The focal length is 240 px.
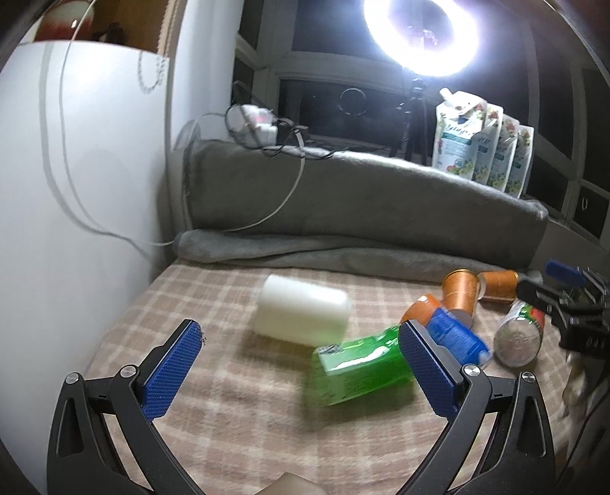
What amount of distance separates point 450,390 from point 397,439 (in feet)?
0.569

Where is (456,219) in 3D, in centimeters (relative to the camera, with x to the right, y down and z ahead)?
(30.1, -6.4, 37.7)

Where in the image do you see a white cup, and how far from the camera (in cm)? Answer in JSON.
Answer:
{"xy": [302, 310], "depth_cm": 23.8}

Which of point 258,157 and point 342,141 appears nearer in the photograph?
point 258,157

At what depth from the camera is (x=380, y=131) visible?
1.012 m

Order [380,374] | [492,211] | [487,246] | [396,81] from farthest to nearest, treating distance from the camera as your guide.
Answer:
[396,81]
[487,246]
[492,211]
[380,374]

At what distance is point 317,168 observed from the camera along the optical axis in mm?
365

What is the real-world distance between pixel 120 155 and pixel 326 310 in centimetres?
37.0

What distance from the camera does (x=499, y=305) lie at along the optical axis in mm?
335

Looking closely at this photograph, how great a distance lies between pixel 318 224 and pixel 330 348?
25.4 cm

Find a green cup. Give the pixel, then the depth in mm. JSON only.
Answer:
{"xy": [362, 363], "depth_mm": 187}

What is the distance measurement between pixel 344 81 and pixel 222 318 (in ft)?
3.617

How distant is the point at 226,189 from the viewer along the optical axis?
0.391m

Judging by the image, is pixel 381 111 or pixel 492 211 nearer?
pixel 492 211

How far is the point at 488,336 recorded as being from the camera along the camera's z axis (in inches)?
10.71

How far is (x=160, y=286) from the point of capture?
326mm

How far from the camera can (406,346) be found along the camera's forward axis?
97 millimetres

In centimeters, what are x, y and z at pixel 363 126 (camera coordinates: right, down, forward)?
(30.9, -63.0, 101.6)

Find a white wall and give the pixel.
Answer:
(76, 190)

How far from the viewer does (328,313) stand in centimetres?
23.8
